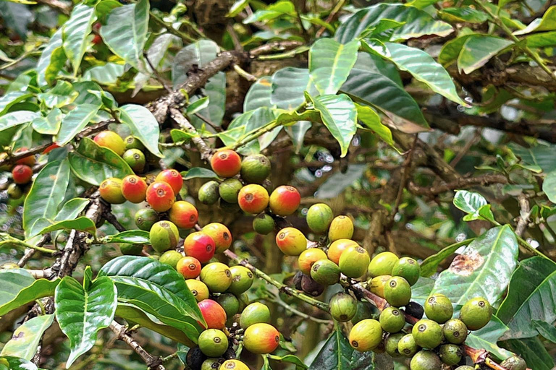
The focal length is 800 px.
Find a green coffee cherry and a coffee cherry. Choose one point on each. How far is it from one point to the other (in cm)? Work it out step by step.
Green coffee cherry: at (427, 334), depth ≈ 33.0 cm
Coffee cherry: at (261, 338), depth ≈ 36.5 cm
Gap in the image plane ≈ 7.0 cm
Depth gap = 36.5 - 33.0 = 3.5 cm
Straight-line distance = √(gap in the image plane² + depth gap²) = √(7.0² + 3.5²) = 7.8 cm
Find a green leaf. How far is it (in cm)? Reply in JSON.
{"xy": [392, 13], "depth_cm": 55.5}
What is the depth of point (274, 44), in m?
0.661
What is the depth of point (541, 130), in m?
0.675
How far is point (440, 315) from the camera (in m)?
0.341
